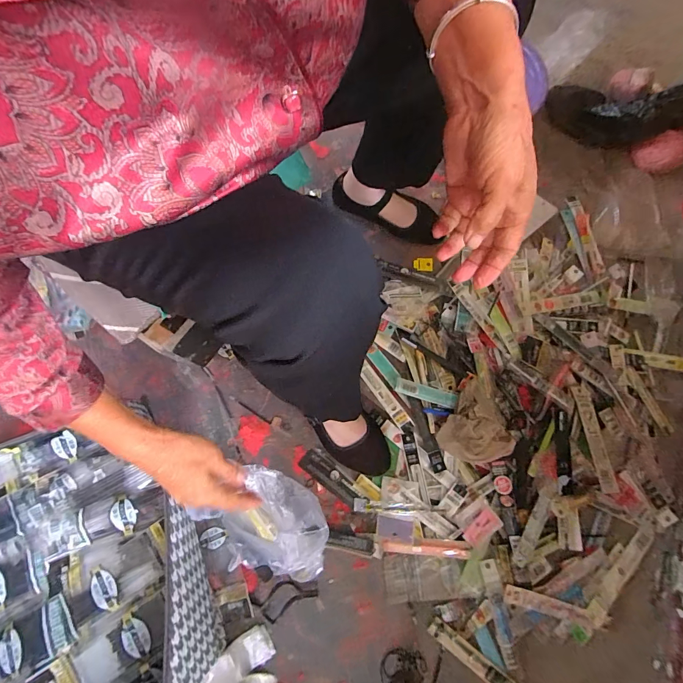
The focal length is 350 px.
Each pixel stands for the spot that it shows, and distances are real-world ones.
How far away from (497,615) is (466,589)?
6.4cm

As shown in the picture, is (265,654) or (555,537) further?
(555,537)

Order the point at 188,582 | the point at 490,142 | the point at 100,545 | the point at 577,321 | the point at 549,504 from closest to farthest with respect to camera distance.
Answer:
the point at 490,142 < the point at 188,582 < the point at 100,545 < the point at 549,504 < the point at 577,321

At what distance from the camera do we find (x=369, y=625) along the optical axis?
1.757 feet

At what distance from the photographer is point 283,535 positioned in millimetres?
455

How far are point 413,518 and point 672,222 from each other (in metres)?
0.801

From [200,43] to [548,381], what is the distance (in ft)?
2.129

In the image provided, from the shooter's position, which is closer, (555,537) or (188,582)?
(188,582)

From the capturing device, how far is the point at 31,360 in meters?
0.277

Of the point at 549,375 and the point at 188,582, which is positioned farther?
the point at 549,375

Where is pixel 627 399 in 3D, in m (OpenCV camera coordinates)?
(0.524, 0.106, 0.642)

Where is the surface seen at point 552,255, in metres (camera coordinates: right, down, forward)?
(0.430, -0.176, 0.713)

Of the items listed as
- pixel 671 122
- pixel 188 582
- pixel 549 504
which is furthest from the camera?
pixel 671 122

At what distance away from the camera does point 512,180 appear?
0.786 feet

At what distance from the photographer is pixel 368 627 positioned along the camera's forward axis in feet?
1.756

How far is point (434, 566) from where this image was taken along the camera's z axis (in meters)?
0.562

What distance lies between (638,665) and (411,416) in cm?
54.9

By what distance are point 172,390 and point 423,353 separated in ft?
1.506

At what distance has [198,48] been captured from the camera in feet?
0.523

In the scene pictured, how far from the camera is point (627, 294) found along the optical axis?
0.707 metres

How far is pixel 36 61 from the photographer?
119 millimetres

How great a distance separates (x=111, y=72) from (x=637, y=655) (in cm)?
96.6

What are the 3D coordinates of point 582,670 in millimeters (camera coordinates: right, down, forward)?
(437, 596, 634)
